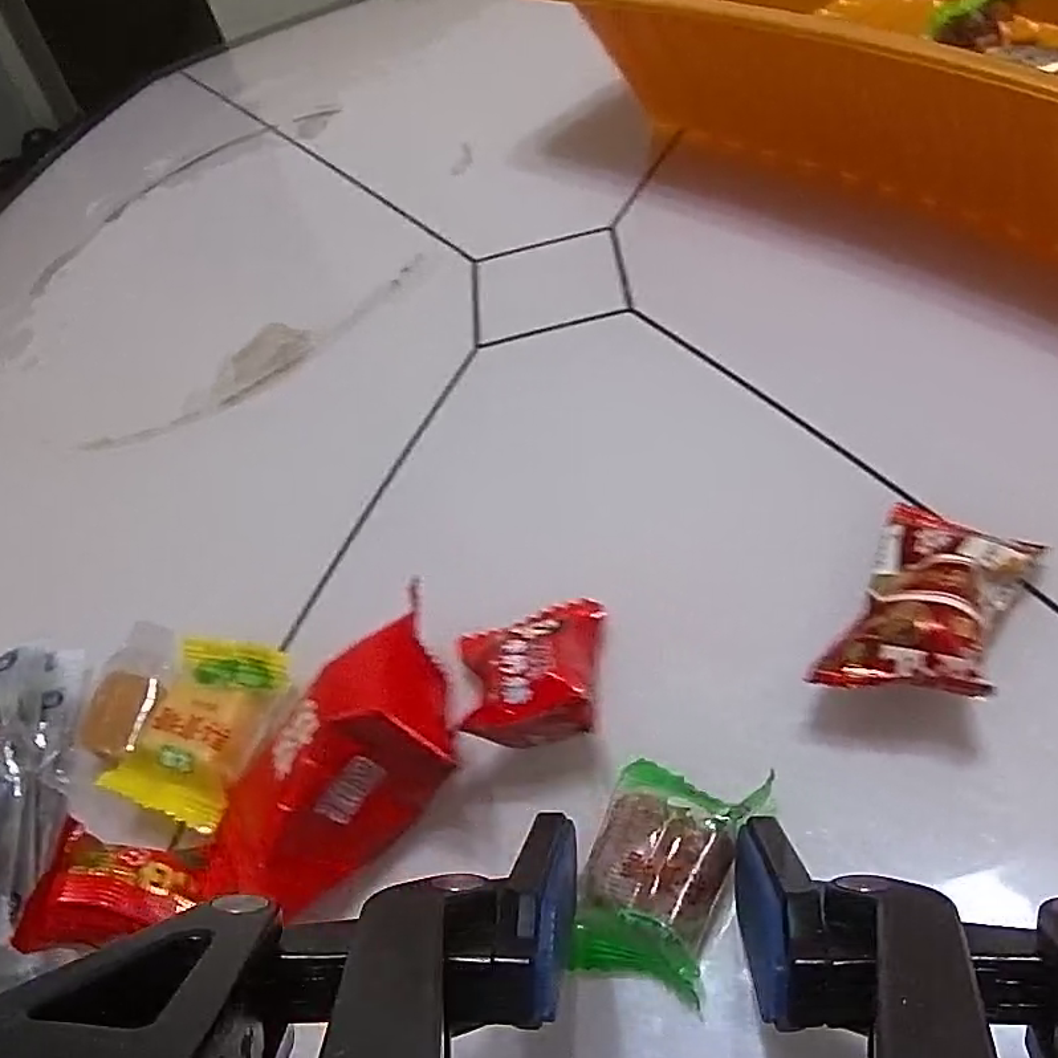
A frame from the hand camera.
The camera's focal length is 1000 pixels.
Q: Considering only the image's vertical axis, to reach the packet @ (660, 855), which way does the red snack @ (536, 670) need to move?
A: Down.
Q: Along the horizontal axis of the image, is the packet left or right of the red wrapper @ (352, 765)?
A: Right.
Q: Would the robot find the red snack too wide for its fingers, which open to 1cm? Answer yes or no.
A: Yes.
